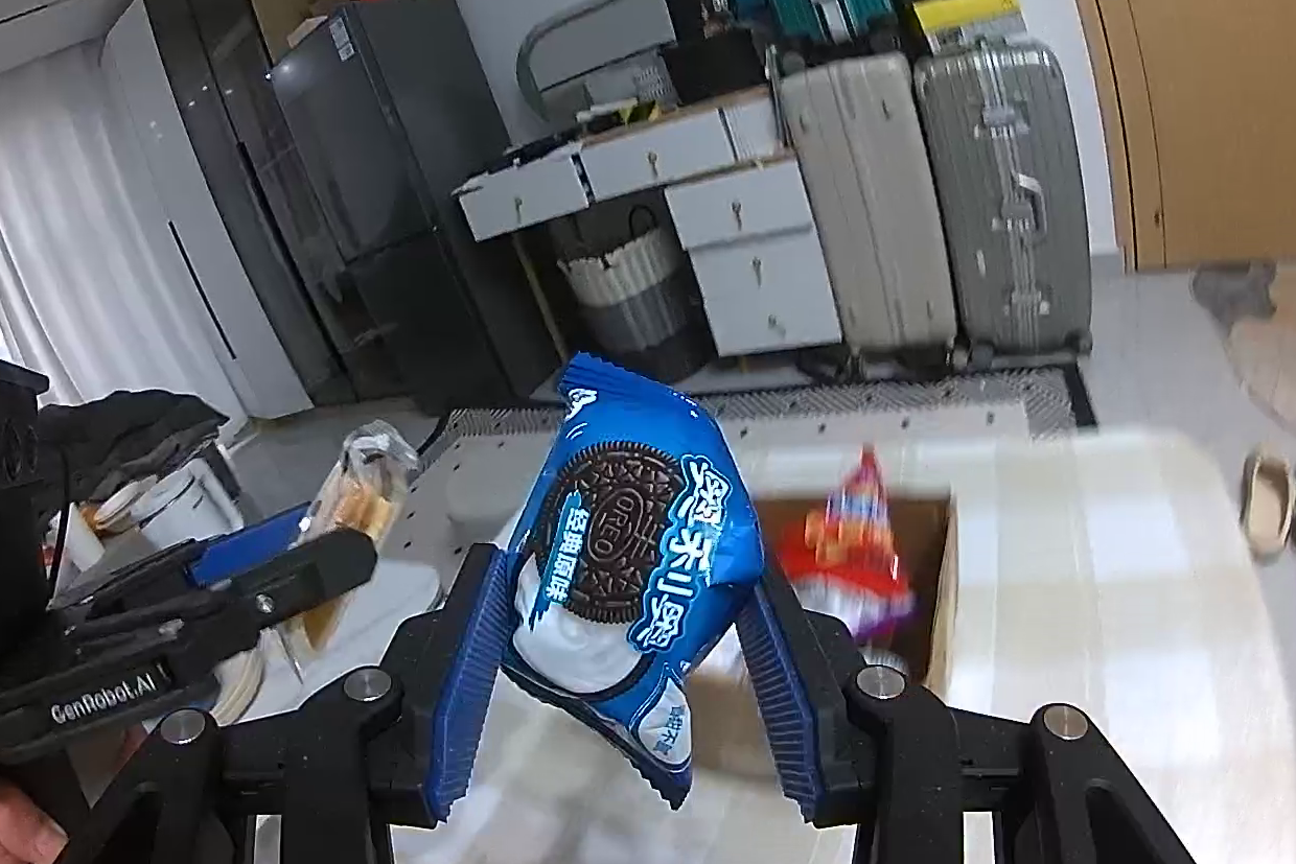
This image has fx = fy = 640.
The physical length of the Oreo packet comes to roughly 6.5 centimeters.
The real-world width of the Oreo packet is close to 4.3 centimeters.
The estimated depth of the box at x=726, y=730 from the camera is 32.2 centimeters.
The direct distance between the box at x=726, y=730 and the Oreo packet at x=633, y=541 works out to 27.0 centimeters.
